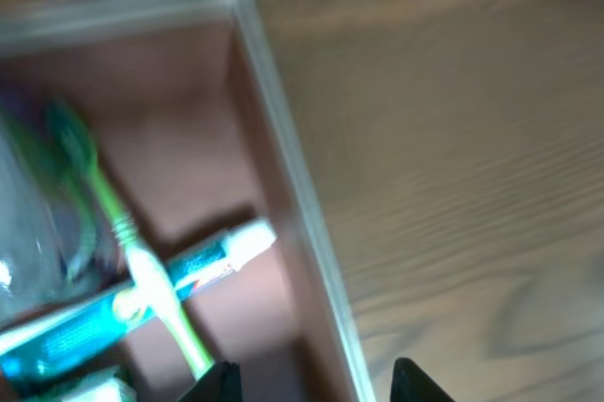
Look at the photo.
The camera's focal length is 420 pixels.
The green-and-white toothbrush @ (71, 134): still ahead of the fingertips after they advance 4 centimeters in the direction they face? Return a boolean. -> True
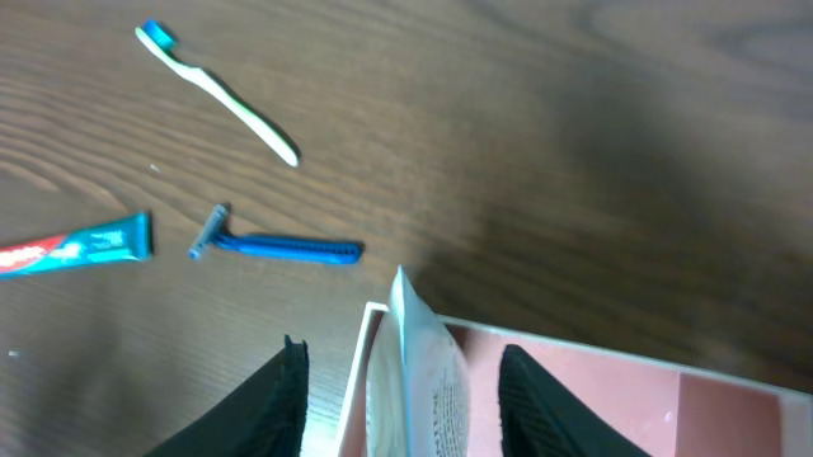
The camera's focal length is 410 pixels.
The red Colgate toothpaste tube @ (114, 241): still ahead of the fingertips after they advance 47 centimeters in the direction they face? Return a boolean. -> False
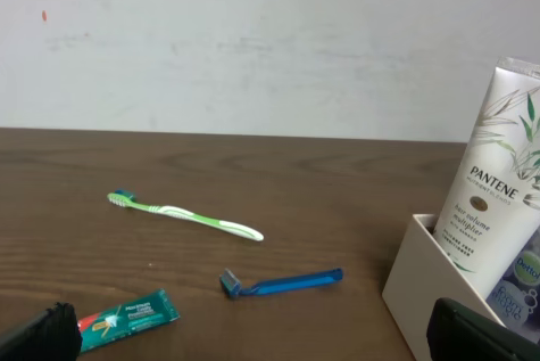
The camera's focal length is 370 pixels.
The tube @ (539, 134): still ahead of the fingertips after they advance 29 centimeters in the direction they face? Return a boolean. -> False
